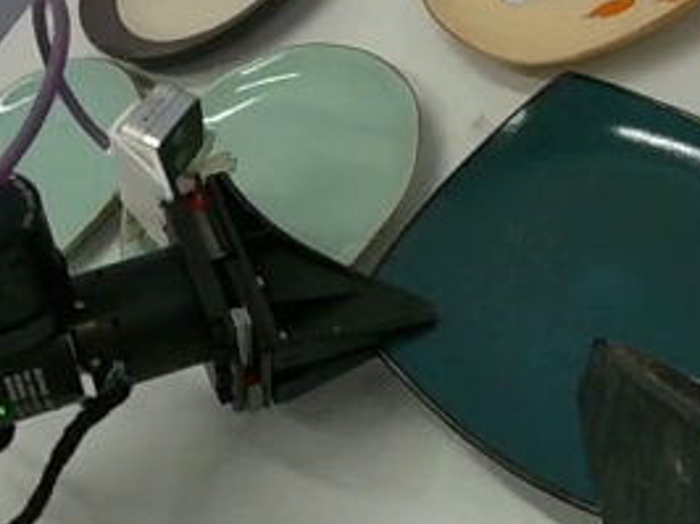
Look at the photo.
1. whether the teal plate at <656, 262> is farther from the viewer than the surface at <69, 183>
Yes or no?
No.
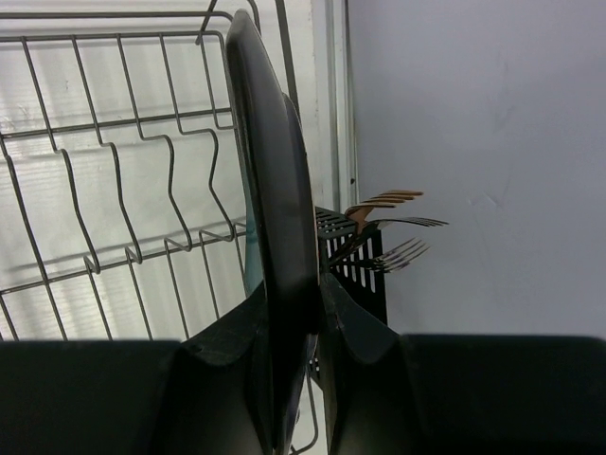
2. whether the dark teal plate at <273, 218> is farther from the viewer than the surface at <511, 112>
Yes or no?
No.
